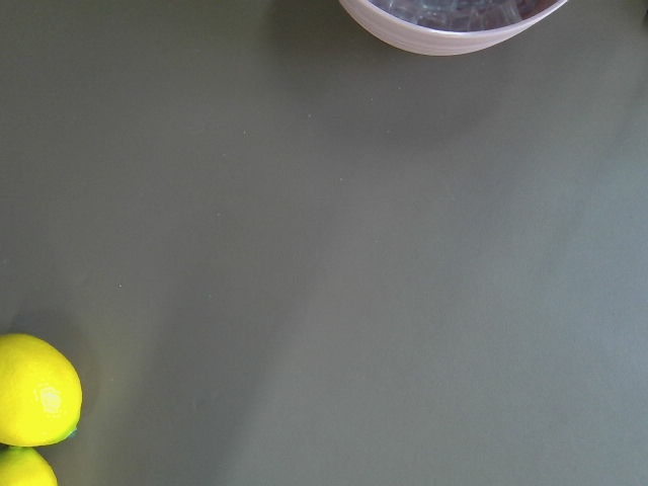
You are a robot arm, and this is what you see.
[request] Give the 3D distance separating the spot at (153, 28) and the spot at (116, 56).
A. 0.021 m B. 0.037 m
[reply] B
[request] Estimate the true distance between the spot at (194, 229) and the spot at (74, 206).
A. 0.099 m B. 0.185 m
[reply] A
[request] In three-dimensional space, how far apart are the spot at (62, 189) and the spot at (400, 149)?
A. 0.274 m B. 0.128 m
[reply] A
[request] How far into the scene is the spot at (62, 189), counting from the camera?
A. 0.376 m B. 0.754 m C. 1.513 m
[reply] A
